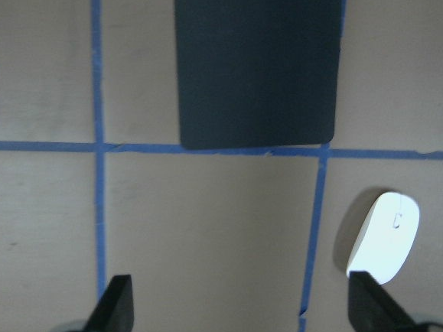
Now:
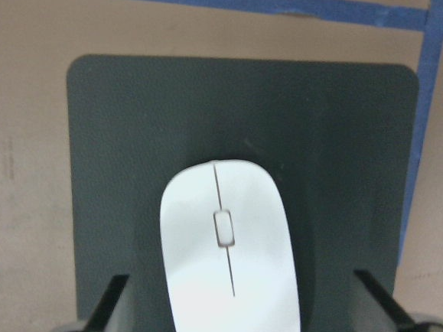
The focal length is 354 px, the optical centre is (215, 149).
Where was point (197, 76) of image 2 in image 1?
out of view
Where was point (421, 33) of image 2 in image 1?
out of view
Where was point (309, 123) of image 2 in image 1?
out of view
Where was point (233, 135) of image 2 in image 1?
out of view
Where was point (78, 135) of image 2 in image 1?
out of view
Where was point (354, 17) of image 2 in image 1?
out of view
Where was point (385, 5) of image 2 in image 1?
out of view
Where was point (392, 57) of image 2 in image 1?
out of view
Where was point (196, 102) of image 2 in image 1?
out of view
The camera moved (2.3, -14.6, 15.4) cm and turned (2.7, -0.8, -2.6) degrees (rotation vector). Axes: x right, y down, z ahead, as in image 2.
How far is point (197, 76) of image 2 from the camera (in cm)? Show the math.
Match in image 1: out of view, so can't triangulate
Depth by eye ≈ 16.4 cm
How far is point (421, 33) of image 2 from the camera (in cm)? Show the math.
Match in image 1: out of view, so can't triangulate
Depth by eye ≈ 16.6 cm
